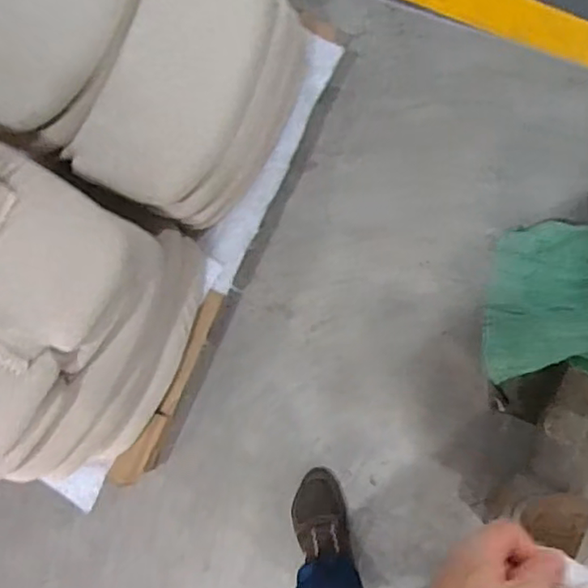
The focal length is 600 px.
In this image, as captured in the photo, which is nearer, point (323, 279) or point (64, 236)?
point (64, 236)

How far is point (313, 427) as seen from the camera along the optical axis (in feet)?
4.078

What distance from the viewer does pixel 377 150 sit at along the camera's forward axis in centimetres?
132.1

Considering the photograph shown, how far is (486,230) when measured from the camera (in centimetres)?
128.1

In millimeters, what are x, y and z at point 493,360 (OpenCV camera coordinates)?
(390, 133, 1143)

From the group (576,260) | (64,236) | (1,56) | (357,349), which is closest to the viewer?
(64,236)

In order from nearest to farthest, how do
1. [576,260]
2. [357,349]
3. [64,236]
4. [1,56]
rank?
1. [64,236]
2. [1,56]
3. [576,260]
4. [357,349]

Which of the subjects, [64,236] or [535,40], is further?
[535,40]

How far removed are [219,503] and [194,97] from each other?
2.625 ft

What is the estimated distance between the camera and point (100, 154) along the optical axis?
101.6 cm

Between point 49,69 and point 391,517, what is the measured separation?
1017mm

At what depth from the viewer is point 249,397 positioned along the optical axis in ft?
4.184

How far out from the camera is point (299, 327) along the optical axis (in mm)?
1273

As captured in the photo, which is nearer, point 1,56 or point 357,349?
point 1,56

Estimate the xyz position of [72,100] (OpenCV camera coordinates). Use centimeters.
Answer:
(-37.1, -32.1, 106.1)

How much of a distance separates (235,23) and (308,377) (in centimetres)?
67.2

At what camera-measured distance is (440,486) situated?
118.5cm

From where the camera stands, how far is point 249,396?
1.276 metres

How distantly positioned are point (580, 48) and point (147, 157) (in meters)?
0.988

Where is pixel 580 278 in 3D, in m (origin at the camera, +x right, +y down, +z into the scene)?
(0.549, -0.028, 1.126)

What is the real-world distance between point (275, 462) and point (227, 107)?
27.59 inches

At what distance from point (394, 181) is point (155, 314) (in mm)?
596

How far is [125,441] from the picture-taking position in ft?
3.693
